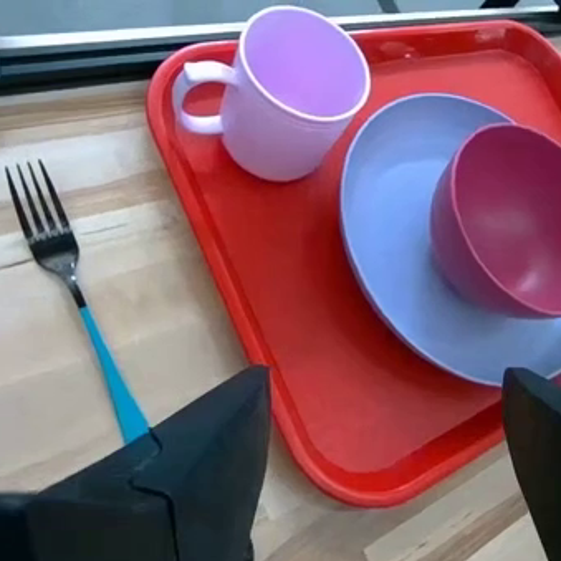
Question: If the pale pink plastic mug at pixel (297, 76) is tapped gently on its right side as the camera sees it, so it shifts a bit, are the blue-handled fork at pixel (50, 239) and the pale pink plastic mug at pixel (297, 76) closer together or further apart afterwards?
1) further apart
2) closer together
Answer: 2

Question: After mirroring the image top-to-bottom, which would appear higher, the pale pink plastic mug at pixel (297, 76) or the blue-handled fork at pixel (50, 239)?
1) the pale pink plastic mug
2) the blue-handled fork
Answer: 2

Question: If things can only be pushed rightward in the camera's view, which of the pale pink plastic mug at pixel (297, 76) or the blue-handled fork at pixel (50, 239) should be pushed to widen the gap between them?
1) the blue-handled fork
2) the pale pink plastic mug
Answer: 2

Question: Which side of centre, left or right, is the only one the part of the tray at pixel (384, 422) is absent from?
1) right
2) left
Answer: 2

